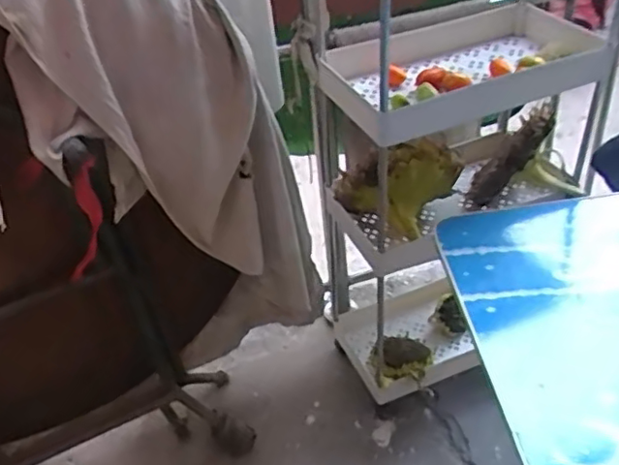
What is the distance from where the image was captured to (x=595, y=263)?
78.0 cm

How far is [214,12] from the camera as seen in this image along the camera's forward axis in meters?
0.818

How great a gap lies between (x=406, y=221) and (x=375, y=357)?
34.0 cm

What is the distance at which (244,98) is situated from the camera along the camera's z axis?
0.880m

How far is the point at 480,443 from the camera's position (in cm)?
117.2

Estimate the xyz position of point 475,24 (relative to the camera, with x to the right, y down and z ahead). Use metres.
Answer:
(0.268, -0.337, 1.025)

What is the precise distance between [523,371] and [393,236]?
409mm

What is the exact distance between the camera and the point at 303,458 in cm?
118.9

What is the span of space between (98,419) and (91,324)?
17.5cm

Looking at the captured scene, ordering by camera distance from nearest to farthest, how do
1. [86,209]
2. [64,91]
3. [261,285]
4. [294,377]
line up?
[64,91] < [86,209] < [261,285] < [294,377]

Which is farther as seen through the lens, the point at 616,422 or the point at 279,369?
the point at 279,369

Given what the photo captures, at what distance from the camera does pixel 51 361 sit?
1.101 m

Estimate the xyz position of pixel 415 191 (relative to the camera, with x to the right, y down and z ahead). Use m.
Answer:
(0.172, -0.067, 1.026)

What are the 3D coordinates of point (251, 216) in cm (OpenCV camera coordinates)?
(-9.2, -2.5, 99.2)

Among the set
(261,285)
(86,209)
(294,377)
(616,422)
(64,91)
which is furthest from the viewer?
(294,377)

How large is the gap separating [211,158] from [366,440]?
64.3cm

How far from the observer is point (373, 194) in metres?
1.004

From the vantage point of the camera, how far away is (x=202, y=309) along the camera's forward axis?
1087 mm

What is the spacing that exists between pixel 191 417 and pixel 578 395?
0.800m

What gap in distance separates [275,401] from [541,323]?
0.687m

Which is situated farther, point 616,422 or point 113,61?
point 113,61

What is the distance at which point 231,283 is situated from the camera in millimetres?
1057
